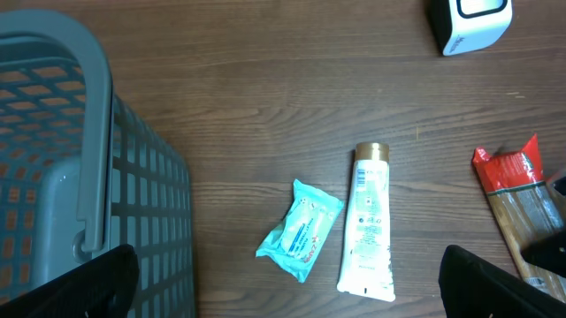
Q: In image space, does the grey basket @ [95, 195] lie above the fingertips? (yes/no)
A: Yes.
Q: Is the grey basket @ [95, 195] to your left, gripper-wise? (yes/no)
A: yes
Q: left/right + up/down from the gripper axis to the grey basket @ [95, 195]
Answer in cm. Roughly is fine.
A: The alignment correction needed for the grey basket @ [95, 195] in the gripper's own frame is 11 cm to the left and 2 cm down.
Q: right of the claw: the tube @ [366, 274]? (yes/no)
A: yes
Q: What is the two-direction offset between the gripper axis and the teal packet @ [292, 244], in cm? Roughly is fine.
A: You'd move 1 cm to the right and 21 cm down.
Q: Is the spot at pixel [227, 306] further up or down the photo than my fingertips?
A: The spot at pixel [227, 306] is further down in the photo.
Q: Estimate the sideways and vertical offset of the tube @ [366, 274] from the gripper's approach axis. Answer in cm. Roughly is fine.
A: The in-plane displacement from the gripper axis to the tube @ [366, 274] amounts to 11 cm to the right and 24 cm down.
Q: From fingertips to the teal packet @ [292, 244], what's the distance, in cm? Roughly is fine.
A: Looks like 31 cm.
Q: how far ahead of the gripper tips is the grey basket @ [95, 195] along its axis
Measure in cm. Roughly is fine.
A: Close to 7 cm.
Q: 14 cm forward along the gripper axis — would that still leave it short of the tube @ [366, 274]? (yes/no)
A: yes
